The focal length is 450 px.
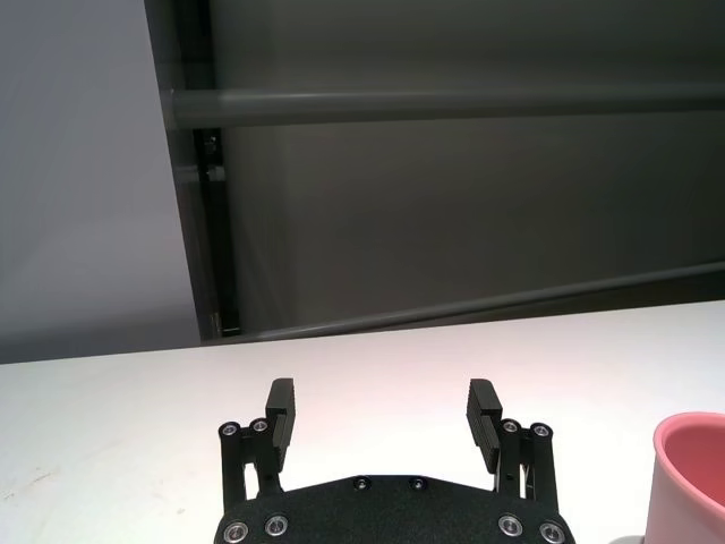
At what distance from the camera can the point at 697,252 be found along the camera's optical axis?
113.7 cm

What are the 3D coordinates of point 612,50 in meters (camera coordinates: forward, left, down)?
(0.898, -0.518, -0.451)

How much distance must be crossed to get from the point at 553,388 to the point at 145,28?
0.46 metres

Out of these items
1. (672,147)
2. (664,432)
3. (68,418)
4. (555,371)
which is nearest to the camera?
(664,432)

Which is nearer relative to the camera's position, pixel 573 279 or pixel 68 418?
pixel 68 418

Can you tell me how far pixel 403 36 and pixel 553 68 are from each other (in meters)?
0.32

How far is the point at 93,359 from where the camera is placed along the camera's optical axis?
414 mm

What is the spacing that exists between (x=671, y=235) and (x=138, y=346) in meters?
1.20

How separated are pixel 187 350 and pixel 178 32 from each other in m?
0.58

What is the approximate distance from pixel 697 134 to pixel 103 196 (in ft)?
3.97

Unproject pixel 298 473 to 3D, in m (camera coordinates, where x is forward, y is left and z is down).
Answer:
(0.281, 0.038, 0.128)

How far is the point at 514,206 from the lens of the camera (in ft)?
3.13

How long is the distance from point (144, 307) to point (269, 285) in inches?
16.15

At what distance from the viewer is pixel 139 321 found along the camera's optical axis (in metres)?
0.47

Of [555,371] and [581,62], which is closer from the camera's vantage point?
[555,371]

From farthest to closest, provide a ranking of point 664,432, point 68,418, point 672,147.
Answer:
point 672,147 > point 68,418 > point 664,432

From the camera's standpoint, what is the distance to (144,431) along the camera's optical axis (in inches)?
12.58

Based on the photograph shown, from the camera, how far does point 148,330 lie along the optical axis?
0.47 m

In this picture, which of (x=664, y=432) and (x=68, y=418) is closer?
(x=664, y=432)

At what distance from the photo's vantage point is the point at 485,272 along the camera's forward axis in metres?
0.99

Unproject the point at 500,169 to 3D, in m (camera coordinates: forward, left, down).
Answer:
(0.914, -0.291, -0.210)

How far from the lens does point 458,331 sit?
1.495ft

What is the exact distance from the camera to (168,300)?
469 mm
